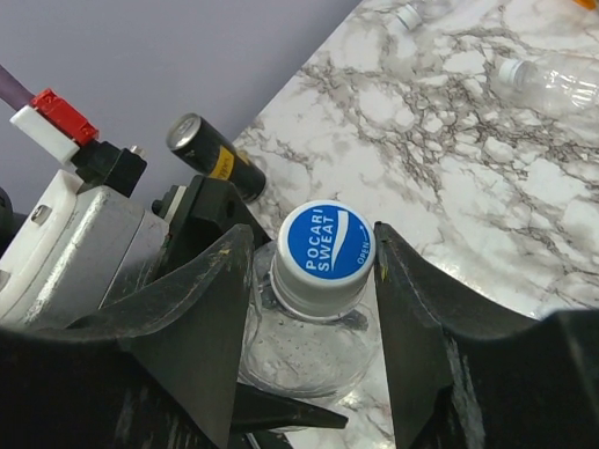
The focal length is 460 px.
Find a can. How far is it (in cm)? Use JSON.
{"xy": [196, 144], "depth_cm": 54.0}
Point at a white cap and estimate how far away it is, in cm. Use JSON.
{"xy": [324, 254], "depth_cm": 12.9}
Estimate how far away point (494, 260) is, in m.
0.430
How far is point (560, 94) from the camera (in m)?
0.441
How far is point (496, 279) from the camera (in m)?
0.421
